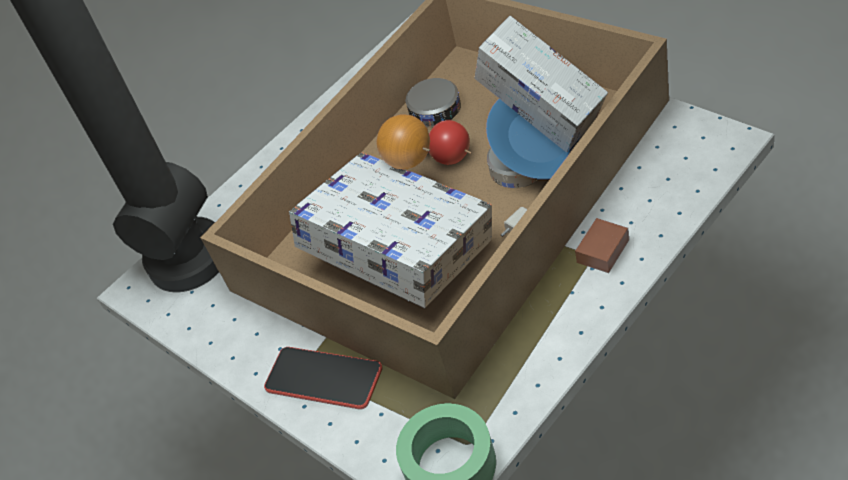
### Looking at this photo, is the phone near (323, 377) or the can near (433, 101) farther from where the picture was taken?
the can

### Estimate depth: the box near (392, 227).
about 142 centimeters

### camera to the spot at pixel (118, 394) distance pls
about 232 centimeters

### is the spot at pixel (517, 249) closer than 110 centimeters to the camera
no

### I want to know how far the phone near (323, 377) is from the box near (392, 227).
about 22 centimeters

### What's the range from the camera to the spot at pixel (558, 42)?
about 167 centimeters

### Measure the can near (433, 101) to the spot at pixel (626, 186), straight line.
about 34 centimeters

### Need depth of the spot at pixel (626, 186) from the camera.
about 154 centimeters

